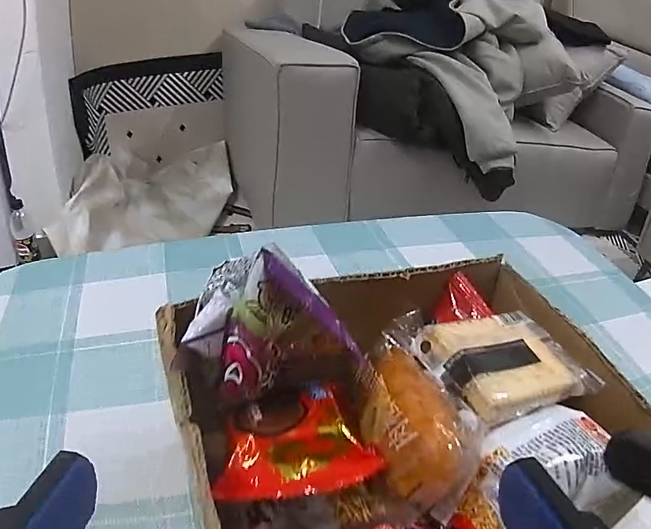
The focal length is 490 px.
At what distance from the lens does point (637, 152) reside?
1807 millimetres

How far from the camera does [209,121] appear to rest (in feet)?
6.648

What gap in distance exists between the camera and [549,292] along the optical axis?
563 mm

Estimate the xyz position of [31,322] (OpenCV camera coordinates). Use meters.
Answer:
(-0.303, 0.053, 0.434)

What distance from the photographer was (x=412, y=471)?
212mm

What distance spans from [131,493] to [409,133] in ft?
3.851

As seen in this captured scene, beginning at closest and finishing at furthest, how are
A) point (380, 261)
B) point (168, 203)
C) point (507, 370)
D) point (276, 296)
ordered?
point (276, 296)
point (507, 370)
point (380, 261)
point (168, 203)

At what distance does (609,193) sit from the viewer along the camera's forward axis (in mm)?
1866

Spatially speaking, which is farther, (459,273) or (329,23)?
(329,23)

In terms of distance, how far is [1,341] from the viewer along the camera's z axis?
40.4 centimetres

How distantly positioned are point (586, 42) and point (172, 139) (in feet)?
6.160

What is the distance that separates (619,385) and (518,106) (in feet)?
5.595

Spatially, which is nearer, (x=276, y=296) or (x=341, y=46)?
(x=276, y=296)

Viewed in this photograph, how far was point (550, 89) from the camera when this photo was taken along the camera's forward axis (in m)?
1.613

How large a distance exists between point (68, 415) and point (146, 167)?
6.061 ft

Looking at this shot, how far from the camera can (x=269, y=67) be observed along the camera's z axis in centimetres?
120.7

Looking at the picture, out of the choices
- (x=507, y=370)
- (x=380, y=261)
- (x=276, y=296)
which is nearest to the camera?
(x=276, y=296)

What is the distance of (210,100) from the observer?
1990 millimetres

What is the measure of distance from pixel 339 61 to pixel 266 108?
235mm

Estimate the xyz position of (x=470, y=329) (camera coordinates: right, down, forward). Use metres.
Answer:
(0.090, 0.039, 0.287)

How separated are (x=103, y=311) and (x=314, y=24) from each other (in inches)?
69.03

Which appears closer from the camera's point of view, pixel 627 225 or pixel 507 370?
pixel 507 370

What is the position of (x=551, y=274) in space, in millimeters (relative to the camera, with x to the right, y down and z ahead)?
(301, 8, 599)
